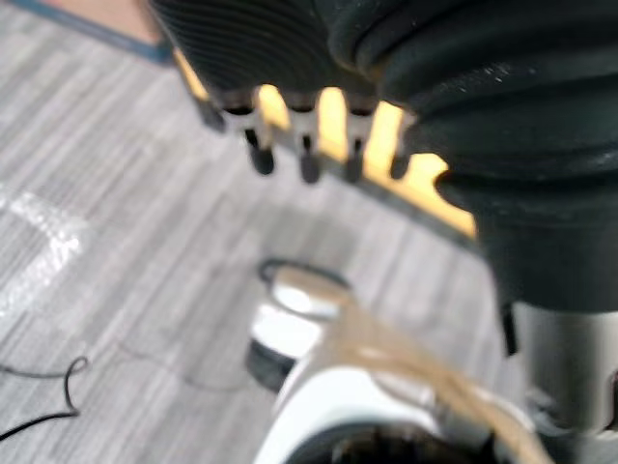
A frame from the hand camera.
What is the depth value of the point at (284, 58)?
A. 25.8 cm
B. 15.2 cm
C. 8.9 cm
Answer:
C
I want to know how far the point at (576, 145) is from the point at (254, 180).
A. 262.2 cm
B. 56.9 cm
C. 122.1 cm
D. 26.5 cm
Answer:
B
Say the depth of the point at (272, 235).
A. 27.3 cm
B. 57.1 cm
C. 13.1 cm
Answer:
B
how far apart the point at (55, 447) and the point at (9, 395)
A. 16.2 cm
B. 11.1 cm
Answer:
B
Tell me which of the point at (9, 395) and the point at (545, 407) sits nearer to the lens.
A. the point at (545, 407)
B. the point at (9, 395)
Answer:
A
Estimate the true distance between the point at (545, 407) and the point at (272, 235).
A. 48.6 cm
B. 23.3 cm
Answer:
A
